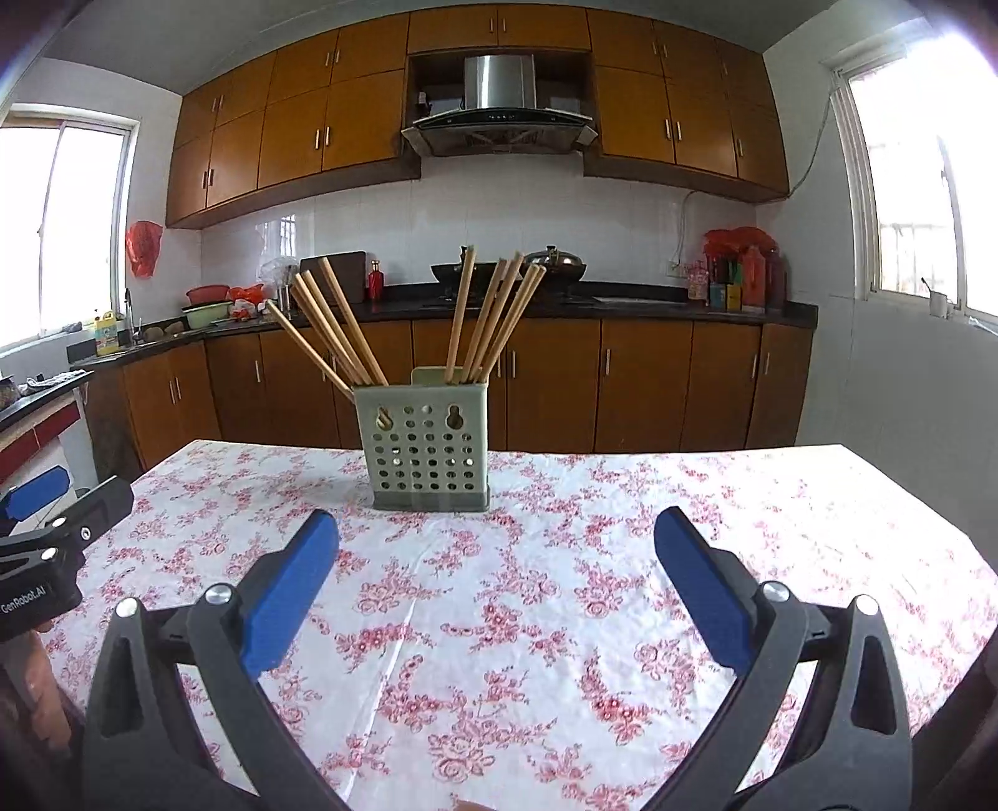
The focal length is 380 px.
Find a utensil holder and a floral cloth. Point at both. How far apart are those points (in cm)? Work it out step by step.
Utensil holder: pixel (424, 435), depth: about 36.9 cm
Floral cloth: pixel (514, 657), depth: about 22.3 cm
Offset in the image plane: about 16.6 cm
Depth offset = 36.9 - 22.3 = 14.6 cm
Distance = sqrt(offset in the image plane^2 + depth offset^2) = sqrt(16.6^2 + 14.6^2) = 22.1 cm
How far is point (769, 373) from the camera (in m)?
1.482
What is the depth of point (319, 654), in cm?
21.0
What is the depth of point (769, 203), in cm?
159.6
